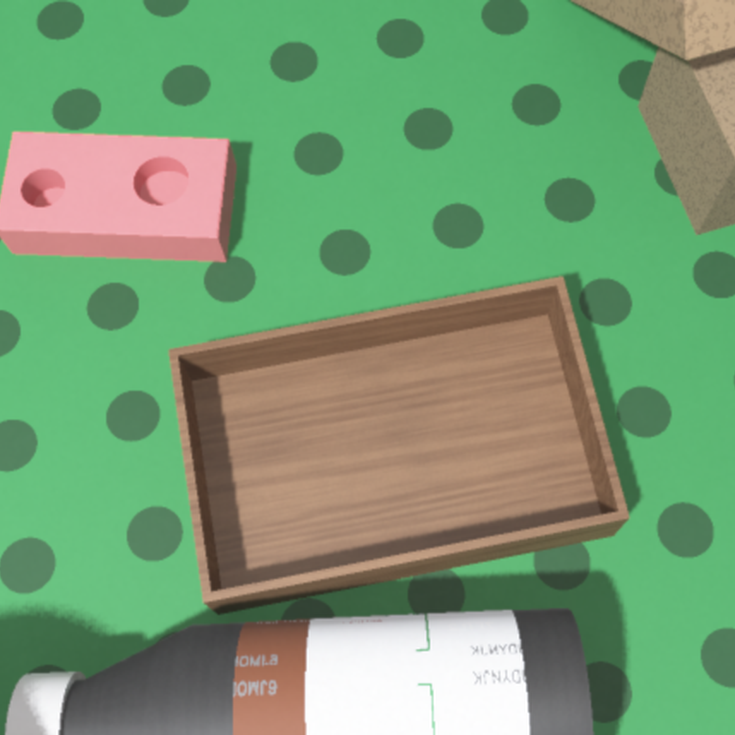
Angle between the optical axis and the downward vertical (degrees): 21
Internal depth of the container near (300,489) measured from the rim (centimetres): 2.1
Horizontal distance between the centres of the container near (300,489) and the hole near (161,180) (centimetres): 11.3
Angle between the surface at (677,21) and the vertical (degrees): 1
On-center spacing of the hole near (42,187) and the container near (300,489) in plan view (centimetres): 13.9
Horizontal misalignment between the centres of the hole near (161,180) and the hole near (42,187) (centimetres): 3.7
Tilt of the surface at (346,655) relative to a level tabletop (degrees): 33
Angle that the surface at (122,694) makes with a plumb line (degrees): 57
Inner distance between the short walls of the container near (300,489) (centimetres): 11.4
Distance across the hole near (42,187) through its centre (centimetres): 1.4
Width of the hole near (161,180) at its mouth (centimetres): 1.8
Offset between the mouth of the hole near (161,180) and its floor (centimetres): 0.9
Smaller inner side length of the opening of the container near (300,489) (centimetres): 7.0
